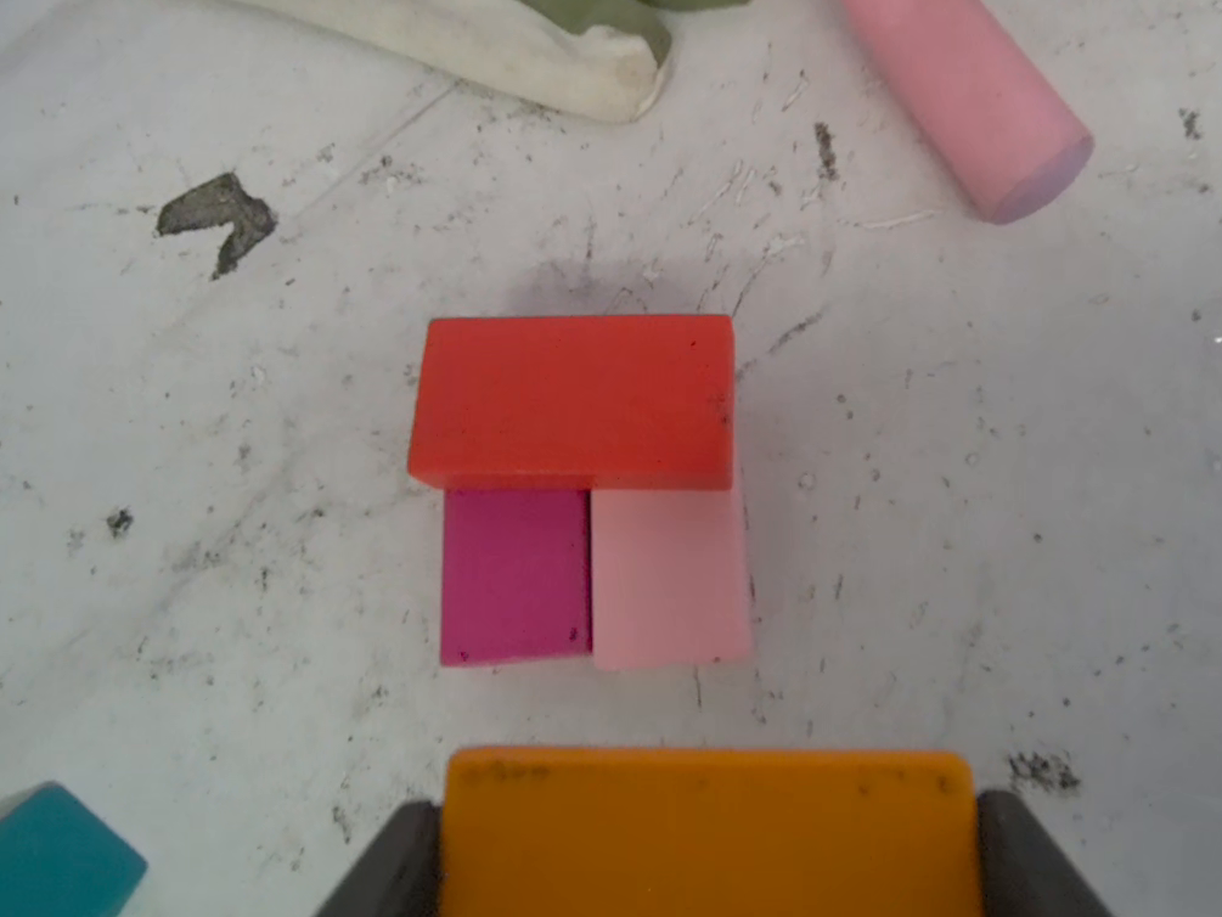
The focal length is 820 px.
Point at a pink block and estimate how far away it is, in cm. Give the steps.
Location: (516, 594)
Edges: (443, 578), (587, 578)
Span in the image = 587 - 443 = 144 px
True span ~ 2.9 cm
Depth = focal length * true span / span in the image = 820 * 2.9 / 144 = 16.5 cm
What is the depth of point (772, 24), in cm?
21.1
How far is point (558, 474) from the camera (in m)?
0.15
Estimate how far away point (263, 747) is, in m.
0.17
